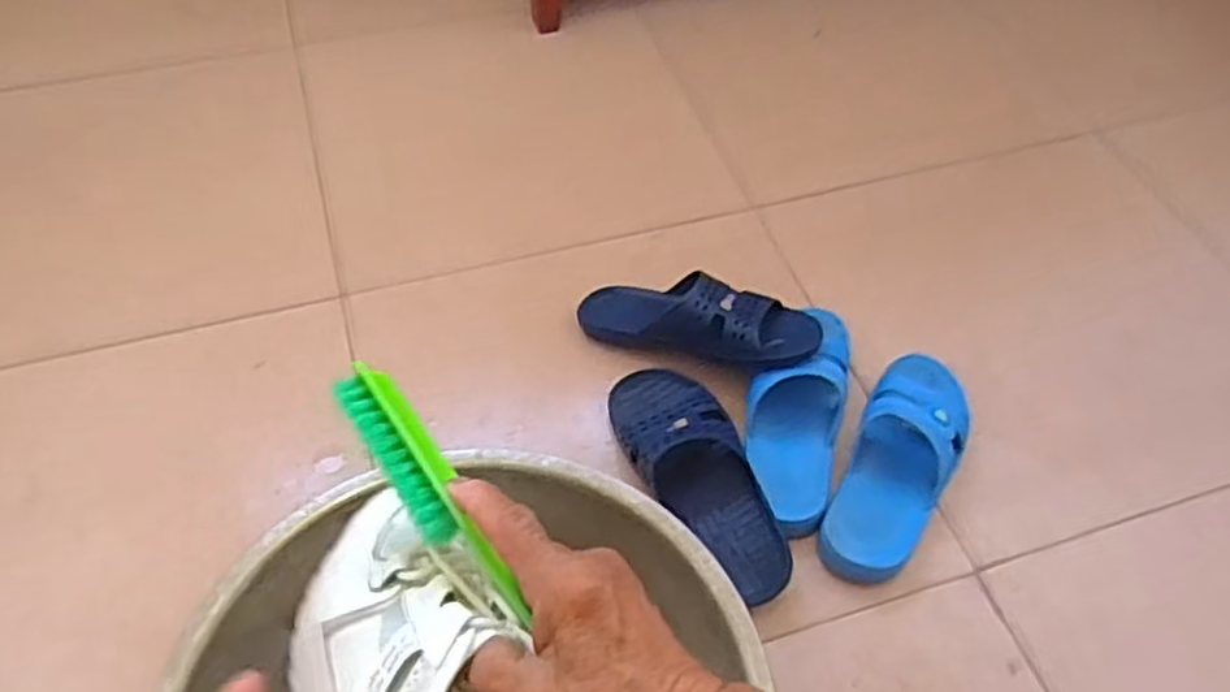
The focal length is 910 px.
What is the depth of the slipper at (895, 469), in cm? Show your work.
Edge pixels: (939, 361), (856, 583)
True span parallel to the image plane ~ 22.3 cm
Span in the image = sqrt((939 - 856)**2 + (583 - 361)**2) = 237 px
Depth = focal length * true span / span in the image = 910 * 22.3 / 237 = 85.6 cm
